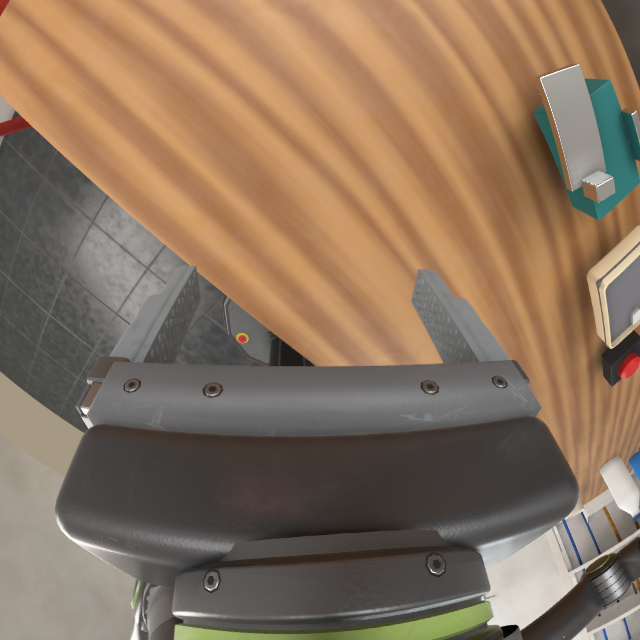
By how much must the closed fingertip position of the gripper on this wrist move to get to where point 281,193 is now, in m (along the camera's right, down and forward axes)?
(-0.033, -0.109, 0.150)

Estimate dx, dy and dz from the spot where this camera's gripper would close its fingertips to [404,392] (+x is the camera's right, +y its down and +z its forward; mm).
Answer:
(25, 35, -90)

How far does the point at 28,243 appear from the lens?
1135 millimetres

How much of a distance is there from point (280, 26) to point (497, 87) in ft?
0.745

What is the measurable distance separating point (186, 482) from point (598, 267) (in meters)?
0.480

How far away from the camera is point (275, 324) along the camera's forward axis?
0.404 m

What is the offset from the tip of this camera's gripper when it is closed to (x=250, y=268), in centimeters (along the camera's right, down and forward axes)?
(-7.2, -3.9, 19.6)

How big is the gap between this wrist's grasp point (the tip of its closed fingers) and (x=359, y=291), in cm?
22.8

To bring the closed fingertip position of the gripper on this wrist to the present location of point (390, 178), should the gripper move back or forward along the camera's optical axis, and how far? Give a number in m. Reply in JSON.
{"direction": "forward", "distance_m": 0.147}

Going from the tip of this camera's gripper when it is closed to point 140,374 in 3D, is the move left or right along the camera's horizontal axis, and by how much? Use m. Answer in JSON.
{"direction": "left", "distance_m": 0.038}

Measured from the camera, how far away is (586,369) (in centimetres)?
51.5

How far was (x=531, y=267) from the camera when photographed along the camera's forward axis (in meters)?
0.376

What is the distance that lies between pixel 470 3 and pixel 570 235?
320 mm

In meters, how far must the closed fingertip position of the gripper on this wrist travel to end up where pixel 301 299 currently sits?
0.224

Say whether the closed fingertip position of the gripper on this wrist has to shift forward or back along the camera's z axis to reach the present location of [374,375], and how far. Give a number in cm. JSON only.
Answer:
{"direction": "back", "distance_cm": 8.6}

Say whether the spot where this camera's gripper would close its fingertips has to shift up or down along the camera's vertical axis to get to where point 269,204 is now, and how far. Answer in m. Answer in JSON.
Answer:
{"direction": "up", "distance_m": 0.099}

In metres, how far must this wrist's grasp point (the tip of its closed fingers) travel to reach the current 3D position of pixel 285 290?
0.218

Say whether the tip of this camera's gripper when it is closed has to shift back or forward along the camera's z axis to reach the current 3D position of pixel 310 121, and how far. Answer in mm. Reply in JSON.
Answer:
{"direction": "forward", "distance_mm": 110}

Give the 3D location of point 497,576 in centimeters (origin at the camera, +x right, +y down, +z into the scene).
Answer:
(144.7, 209.0, 181.5)

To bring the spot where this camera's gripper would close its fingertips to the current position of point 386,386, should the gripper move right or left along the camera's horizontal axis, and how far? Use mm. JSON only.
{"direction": "right", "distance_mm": 21}
